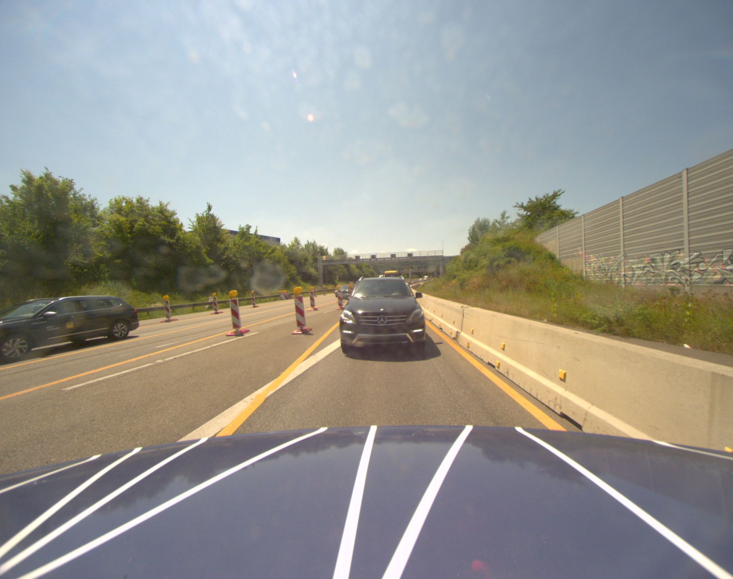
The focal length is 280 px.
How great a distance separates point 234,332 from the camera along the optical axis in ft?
38.0

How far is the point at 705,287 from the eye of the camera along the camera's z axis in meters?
10.9

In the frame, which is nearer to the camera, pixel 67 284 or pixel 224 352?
pixel 224 352

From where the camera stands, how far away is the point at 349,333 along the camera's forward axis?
585cm

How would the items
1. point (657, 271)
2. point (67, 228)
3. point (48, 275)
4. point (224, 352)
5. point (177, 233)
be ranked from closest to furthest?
point (224, 352) → point (657, 271) → point (48, 275) → point (67, 228) → point (177, 233)

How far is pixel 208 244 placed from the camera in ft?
127

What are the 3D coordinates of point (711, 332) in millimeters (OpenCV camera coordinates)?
(7258, 896, 5723)

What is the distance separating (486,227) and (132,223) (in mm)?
54329

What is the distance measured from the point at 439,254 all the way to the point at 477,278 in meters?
32.2

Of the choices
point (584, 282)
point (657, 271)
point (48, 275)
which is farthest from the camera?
point (48, 275)

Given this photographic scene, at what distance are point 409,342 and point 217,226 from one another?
40944 millimetres

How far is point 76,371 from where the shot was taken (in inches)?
267

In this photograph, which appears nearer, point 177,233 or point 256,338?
point 256,338

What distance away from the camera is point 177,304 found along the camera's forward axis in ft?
86.9

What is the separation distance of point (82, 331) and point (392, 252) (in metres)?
51.8

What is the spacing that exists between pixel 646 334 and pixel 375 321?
6570mm

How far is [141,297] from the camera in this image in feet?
81.1

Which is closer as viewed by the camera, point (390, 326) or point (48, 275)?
point (390, 326)

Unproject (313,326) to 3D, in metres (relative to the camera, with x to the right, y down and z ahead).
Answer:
(-2.16, 1.52, 11.88)

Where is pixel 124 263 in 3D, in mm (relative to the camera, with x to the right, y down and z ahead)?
(-23225, -2459, 27776)

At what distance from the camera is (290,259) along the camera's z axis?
60819 millimetres

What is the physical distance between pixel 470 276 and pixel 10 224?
34.2 meters

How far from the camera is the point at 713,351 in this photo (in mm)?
5497
